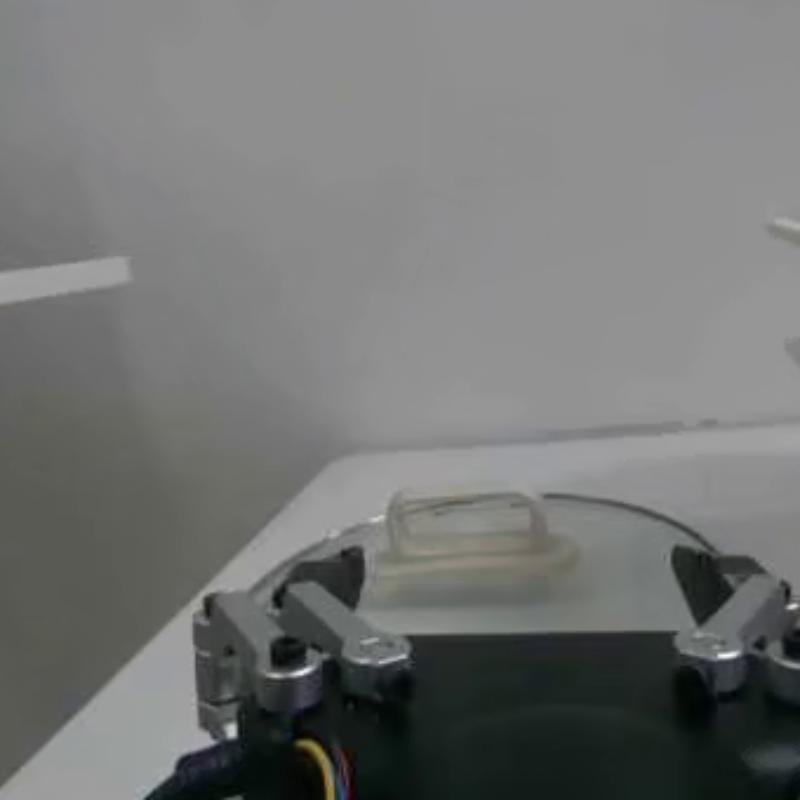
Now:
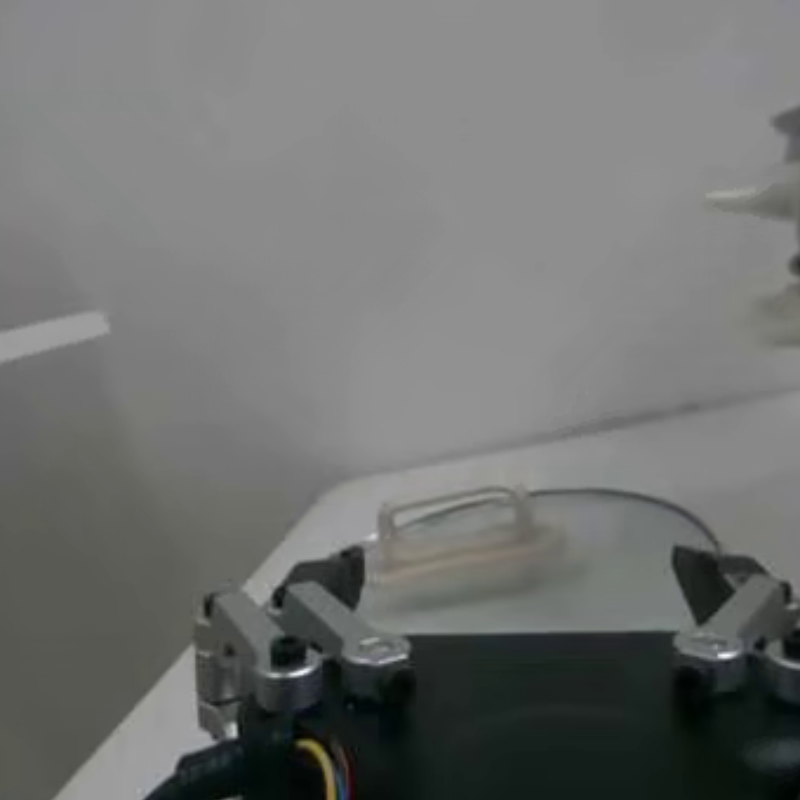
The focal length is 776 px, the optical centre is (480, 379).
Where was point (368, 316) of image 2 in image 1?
[393, 292]
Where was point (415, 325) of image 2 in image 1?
[440, 308]
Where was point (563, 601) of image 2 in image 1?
[569, 618]
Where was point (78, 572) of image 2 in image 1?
[72, 514]
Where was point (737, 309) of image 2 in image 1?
[771, 331]
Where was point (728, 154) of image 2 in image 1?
[783, 171]
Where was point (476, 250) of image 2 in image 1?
[512, 238]
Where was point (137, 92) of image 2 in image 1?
[183, 35]
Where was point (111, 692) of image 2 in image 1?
[92, 636]
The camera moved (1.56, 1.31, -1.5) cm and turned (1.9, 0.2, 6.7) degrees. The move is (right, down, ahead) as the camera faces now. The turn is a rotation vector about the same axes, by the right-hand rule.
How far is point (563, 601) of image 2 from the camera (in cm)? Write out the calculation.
In image 1: (569, 618)
Lens distortion: small
Corrected for the turn = (569, 618) rotated by (-1.9, -0.2, -6.7) degrees = (596, 634)
Shift in x = 596 − 563 = 33 px
Pixels from centre = 596 − 480 = 116 px
Depth = (focal length × move right − pixels from centre × move ahead) / shift = (776 × 1.56 − 116 × (-1.5)) / 33 = (1210.56 − (-174)) / 33 = 1384.56 / 33 = 42.0 cm
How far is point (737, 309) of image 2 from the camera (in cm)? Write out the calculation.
In image 1: (771, 331)
Lens distortion: small
Corrected for the turn = (771, 331) rotated by (-1.9, -0.2, -6.7) degrees = (761, 323)
Shift in x = 761 − 737 = 24 px
Pixels from centre = 761 − 480 = 281 px
Depth = (focal length × move right − pixels from centre × move ahead) / shift = (776 × 1.56 − 281 × (-1.5)) / 24 = (1210.56 − (-421.5)) / 24 = 1632.06 / 24 = 68.0 cm
